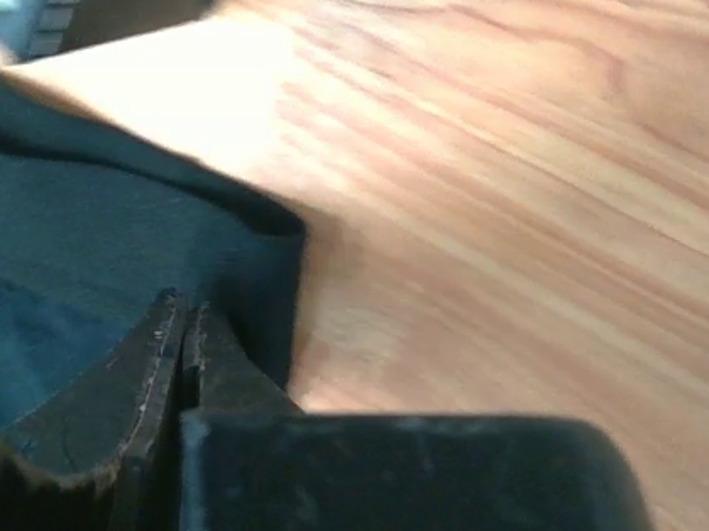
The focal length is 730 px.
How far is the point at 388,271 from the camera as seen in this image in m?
0.141

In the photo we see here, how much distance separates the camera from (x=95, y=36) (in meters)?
0.104

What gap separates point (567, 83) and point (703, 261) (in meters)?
0.033

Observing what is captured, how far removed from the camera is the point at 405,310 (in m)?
0.143

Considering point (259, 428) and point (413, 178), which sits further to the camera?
point (413, 178)

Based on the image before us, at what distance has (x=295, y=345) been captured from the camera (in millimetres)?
156

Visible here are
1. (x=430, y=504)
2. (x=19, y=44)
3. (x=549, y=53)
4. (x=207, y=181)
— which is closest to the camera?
(x=430, y=504)

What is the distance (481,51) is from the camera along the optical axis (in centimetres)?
11.9

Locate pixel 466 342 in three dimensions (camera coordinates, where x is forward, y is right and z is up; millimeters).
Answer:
(140, 20, -14)

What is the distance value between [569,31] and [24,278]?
0.130 meters

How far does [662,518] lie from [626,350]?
0.032m

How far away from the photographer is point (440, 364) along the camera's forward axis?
0.474 ft

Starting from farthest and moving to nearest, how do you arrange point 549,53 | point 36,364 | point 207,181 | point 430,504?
point 36,364 → point 207,181 → point 549,53 → point 430,504

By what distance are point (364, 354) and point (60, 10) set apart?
89mm

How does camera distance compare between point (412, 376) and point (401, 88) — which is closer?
point (401, 88)

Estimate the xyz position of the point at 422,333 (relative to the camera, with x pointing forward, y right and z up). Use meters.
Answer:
(0.143, 0.012, -0.013)

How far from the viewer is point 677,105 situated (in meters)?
0.113

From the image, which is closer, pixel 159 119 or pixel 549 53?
pixel 549 53

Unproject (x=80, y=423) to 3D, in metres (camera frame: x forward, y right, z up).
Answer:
(0.079, -0.031, -0.018)

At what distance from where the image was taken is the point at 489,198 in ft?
0.420

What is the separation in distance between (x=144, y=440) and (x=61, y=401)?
0.058ft

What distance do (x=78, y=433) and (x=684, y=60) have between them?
3.75 inches

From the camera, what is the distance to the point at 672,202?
118 millimetres
